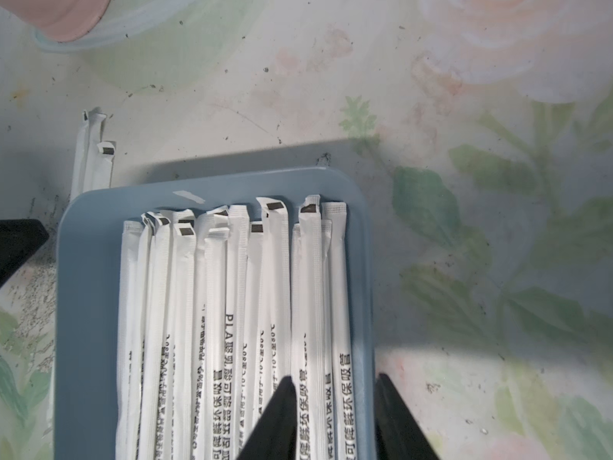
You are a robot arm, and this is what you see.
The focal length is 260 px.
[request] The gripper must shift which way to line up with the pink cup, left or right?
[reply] Left.
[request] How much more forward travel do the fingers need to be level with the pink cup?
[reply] 188 millimetres.
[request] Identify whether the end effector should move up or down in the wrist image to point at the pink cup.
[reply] Up.
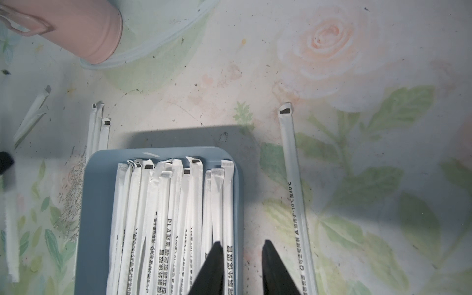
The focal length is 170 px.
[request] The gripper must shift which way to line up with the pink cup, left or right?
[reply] Left.
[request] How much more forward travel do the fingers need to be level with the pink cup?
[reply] 197 millimetres.
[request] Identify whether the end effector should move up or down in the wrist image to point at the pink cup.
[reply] Up.
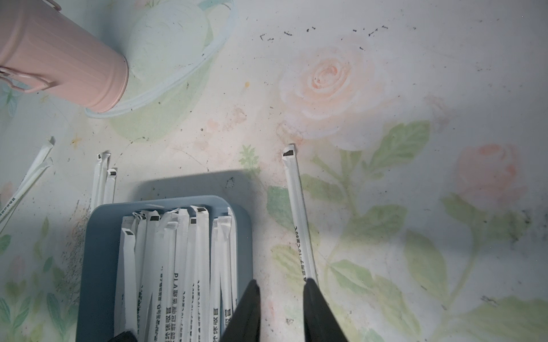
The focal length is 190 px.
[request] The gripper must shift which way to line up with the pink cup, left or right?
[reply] Left.
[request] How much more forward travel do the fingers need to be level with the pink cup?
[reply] 187 millimetres.
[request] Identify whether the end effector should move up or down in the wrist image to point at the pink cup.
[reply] Up.
